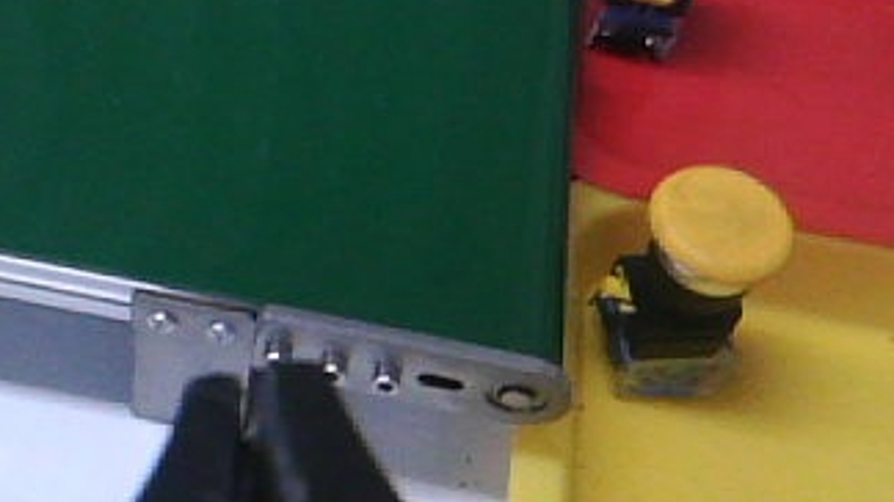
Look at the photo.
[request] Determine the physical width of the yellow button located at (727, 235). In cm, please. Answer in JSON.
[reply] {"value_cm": 3.6}
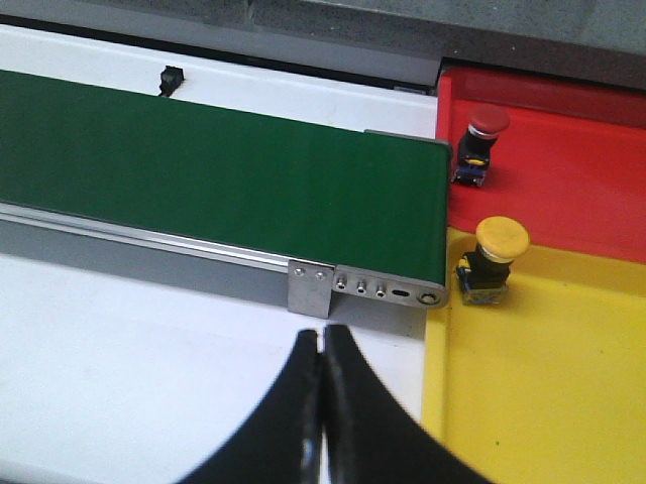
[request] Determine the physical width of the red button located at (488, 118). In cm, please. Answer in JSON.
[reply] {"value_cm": 3.5}
